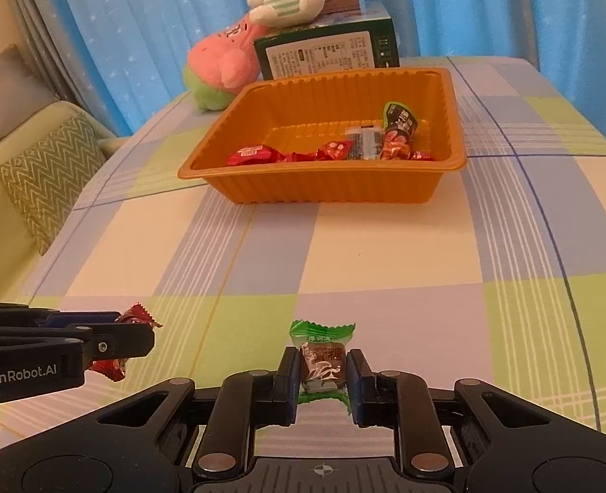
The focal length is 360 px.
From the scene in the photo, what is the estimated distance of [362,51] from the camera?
1.514 ft

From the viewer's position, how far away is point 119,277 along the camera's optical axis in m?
0.363

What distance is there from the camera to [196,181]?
0.459m

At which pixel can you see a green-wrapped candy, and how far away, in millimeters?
(322,357), 134 millimeters

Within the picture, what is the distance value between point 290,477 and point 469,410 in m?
0.045

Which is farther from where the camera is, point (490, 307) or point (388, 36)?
point (388, 36)

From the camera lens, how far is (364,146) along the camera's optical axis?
0.372 m

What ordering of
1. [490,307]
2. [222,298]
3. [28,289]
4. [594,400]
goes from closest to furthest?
[594,400]
[490,307]
[222,298]
[28,289]

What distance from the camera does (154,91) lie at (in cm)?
117.3

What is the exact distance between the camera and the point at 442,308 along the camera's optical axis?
9.70 inches

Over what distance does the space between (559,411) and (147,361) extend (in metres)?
0.311

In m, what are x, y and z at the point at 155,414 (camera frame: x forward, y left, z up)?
(0.069, 0.033, -0.036)

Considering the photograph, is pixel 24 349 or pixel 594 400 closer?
pixel 24 349

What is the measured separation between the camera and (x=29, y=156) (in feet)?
3.211

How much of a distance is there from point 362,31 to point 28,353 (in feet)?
1.680

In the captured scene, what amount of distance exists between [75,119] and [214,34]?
86.0 cm

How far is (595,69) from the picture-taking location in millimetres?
535

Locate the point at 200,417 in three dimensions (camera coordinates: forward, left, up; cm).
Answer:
(8.4, 2.7, -4.3)
